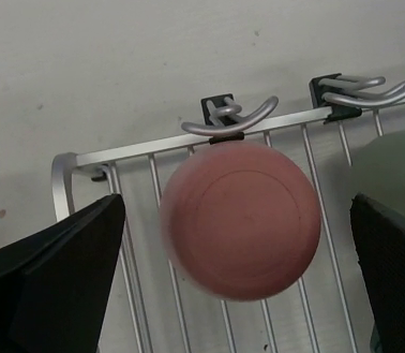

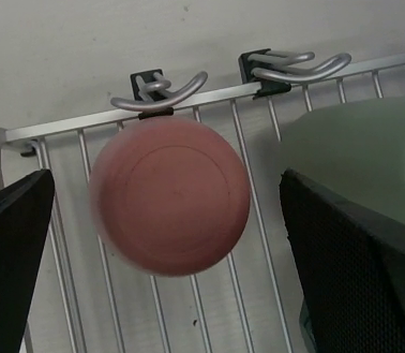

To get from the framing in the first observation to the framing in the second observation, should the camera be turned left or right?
right

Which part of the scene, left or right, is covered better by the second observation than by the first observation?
right

